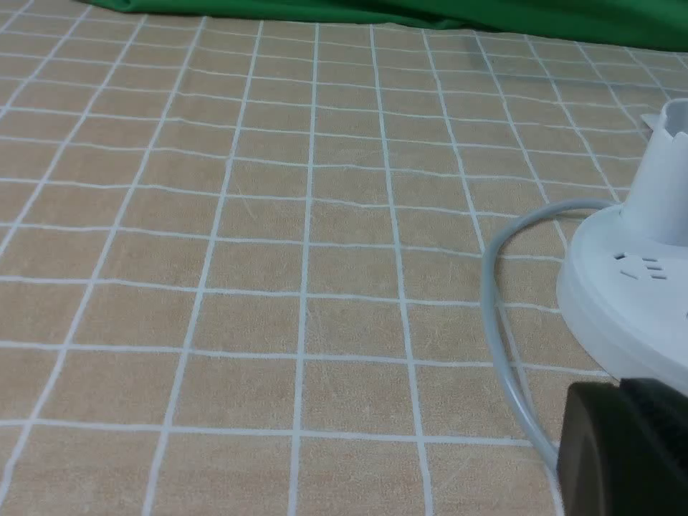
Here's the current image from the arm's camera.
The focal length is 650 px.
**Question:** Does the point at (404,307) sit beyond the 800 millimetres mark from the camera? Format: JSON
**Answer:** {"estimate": false}

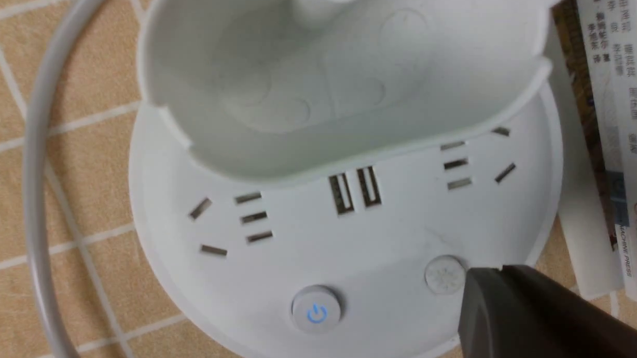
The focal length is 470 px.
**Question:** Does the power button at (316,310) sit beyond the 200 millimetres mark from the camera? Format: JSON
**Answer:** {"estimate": false}

